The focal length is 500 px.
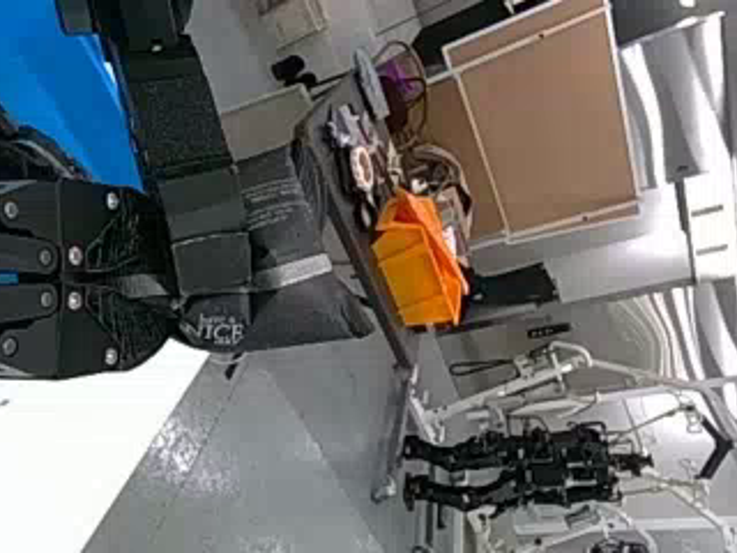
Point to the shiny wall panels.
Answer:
[682,332]

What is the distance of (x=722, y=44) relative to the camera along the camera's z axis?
3654 millimetres

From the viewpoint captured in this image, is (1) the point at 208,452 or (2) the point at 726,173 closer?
(1) the point at 208,452

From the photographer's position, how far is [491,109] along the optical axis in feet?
11.055

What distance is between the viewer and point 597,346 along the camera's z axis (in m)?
4.978

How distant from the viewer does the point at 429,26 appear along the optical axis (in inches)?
157.43

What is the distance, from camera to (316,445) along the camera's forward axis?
2357 millimetres

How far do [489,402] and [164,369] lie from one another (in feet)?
11.860

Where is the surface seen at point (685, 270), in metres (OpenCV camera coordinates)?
(2.734, -0.050, 4.532)

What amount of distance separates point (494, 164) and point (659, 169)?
4.850 ft

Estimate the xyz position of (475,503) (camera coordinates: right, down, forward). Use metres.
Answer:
(0.632, 1.354, 3.030)

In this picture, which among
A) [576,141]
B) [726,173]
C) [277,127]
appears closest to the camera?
[277,127]

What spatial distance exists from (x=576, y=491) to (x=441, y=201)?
2.123 meters

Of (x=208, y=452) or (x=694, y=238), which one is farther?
(x=694, y=238)

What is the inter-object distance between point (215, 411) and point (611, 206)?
3026 millimetres

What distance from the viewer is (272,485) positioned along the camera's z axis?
6.533 feet

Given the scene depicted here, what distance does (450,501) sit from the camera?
10.066 ft

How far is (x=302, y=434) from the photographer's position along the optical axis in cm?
228.2
